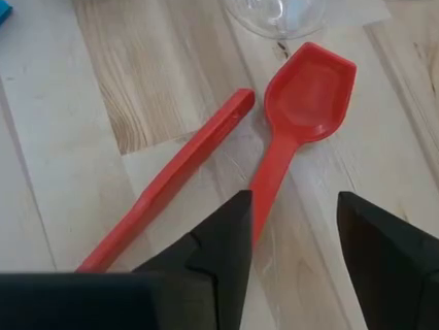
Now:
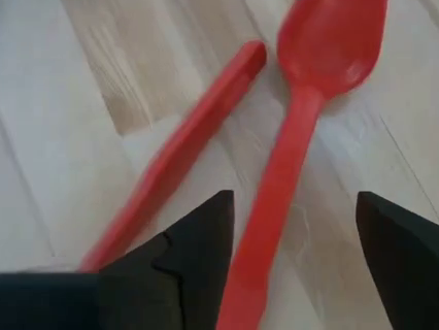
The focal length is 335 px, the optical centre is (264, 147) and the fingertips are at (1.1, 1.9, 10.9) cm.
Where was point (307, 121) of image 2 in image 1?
[284, 159]
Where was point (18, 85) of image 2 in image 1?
[33, 98]
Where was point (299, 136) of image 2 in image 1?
[274, 172]
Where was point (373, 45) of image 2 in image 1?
[340, 109]
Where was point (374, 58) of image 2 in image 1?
[341, 118]
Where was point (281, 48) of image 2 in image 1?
[268, 100]
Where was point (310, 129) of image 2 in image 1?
[286, 166]
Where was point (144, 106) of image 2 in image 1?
[145, 130]
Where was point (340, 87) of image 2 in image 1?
[312, 136]
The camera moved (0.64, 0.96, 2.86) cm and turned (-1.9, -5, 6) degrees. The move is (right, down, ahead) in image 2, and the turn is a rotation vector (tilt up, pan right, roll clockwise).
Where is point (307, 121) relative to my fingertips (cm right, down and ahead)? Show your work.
Same point in image 1: (284, 159)
Lens distortion: small
Corrected for the turn = (284, 159) rotated by (1.9, 5, -6) degrees = (314, 144)
Disparity in y = 144 - 121 = 23 px
Pixels from centre = 144 - 147 = -3 px
Depth = (focal length * move down - pixels from centre * move ahead) / disparity = (335 * 0.96 - (-3) * 2.86) / 23 = (321.6 - (-8.58)) / 23 = 330.18 / 23 = 14.4 cm
Right of the camera = (x - centre x) * depth / focal length = (307 - 264) * 14.4 / 335 = 1.8 cm
Down from the camera = (y - centre y) * depth / focal length = (121 - 147) * 14.4 / 335 = -1.1 cm
Offset = (right, down, depth) - fingertips = (1.8, -1.1, 14.4) - (1.1, 1.9, 10.9) = (0.7, -3.0, 3.5) cm
Is that point where the fingertips would close? no
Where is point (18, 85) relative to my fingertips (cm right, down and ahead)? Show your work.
Same point in image 1: (33, 98)
Lens distortion: small
Corrected for the turn = (33, 98) rotated by (1.9, 5, -6) degrees = (69, 111)
Disparity in x = 69 - 18 = 51 px
Pixels from centre = 69 - 264 = -195 px
Depth = (focal length * move right - pixels from centre * move ahead) / disparity = (335 * 0.64 - (-195) * 2.86) / 51 = (214.4 - (-557.7)) / 51 = 772.1 / 51 = 15.1 cm
Right of the camera: about -11.3 cm
Down from the camera: about -2.8 cm
Offset = (right, down, depth) - fingertips = (-11.3, -2.8, 15.1) - (1.1, 1.9, 10.9) = (-12.4, -4.7, 4.2) cm
Is that point where the fingertips would close? no
